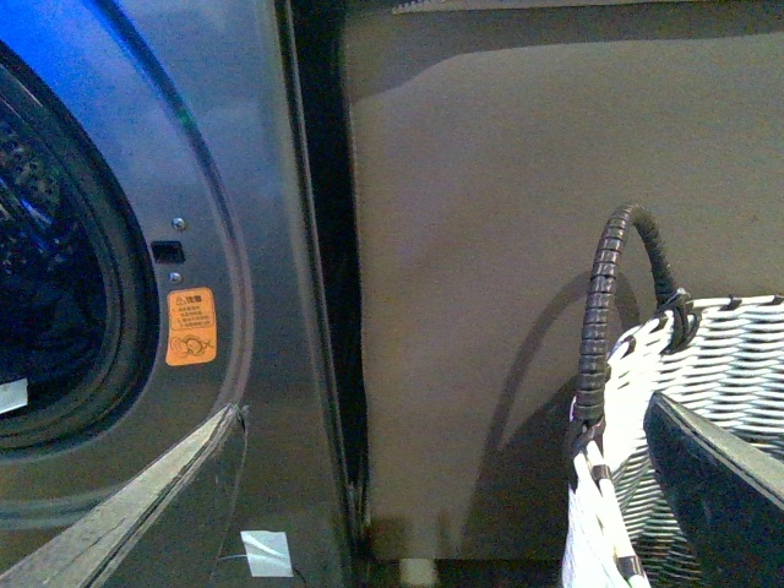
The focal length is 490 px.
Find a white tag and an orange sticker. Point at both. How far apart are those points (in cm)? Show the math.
White tag: at (265, 548), depth ~ 45.1 cm
Orange sticker: at (191, 306), depth ~ 32.6 cm
Gap across the image ~ 22.7 cm
Depth gap = 45.1 - 32.6 = 12.5 cm
Total distance = sqrt(gap across the image**2 + depth gap**2) = sqrt(22.7**2 + 12.5**2) = 25.9 cm
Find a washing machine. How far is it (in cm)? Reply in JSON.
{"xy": [162, 294], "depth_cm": 32.4}
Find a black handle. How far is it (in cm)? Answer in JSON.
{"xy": [589, 398], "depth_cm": 20.1}
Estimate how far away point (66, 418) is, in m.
0.394
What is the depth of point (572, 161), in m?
0.288
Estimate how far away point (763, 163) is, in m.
0.285
